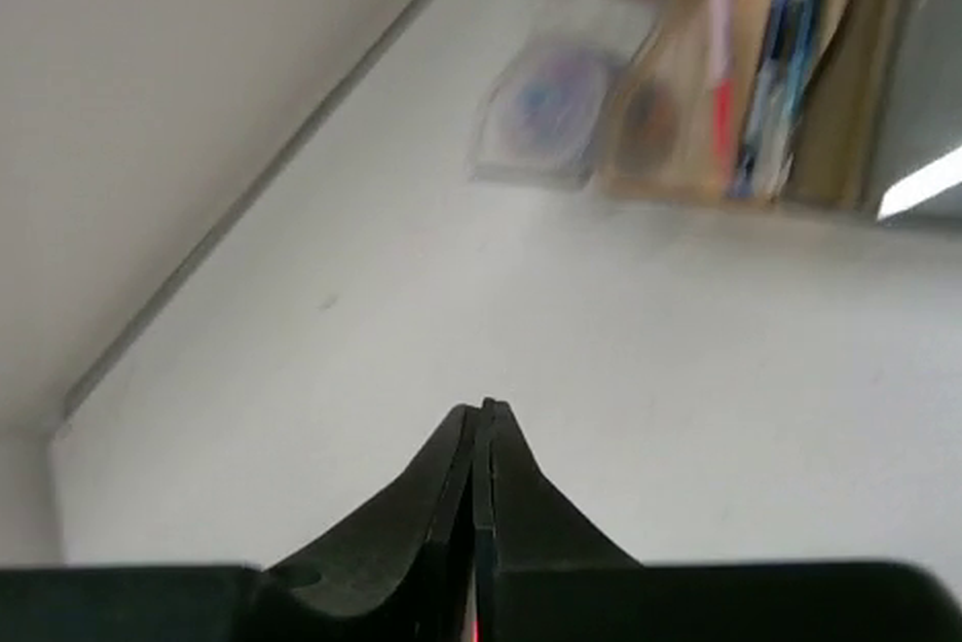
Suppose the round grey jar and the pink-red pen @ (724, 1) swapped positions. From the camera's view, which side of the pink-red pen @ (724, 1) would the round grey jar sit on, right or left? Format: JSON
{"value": "right"}

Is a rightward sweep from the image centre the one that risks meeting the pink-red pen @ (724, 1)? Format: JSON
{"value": "yes"}

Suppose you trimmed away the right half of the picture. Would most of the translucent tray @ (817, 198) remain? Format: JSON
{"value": "no"}

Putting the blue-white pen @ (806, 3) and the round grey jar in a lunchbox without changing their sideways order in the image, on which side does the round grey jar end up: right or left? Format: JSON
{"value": "left"}

